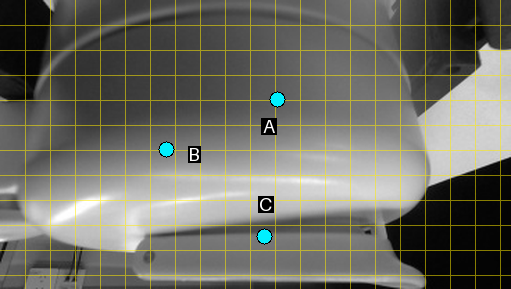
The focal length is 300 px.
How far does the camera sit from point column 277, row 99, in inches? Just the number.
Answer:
1.7
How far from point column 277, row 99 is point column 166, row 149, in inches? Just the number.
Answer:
0.7
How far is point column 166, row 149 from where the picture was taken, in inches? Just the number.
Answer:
1.7
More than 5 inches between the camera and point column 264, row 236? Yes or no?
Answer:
No
